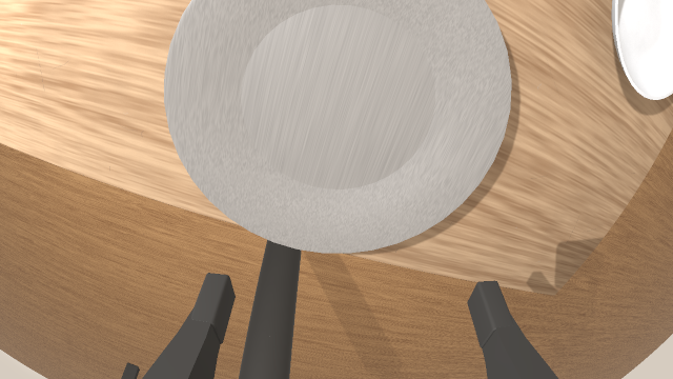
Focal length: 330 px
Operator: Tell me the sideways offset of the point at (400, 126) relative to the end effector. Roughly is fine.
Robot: 3 centimeters right
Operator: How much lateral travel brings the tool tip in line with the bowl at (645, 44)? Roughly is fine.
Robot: 25 centimeters right
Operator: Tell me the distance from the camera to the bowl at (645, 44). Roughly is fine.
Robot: 17 centimeters
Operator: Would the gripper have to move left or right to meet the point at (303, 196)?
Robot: left
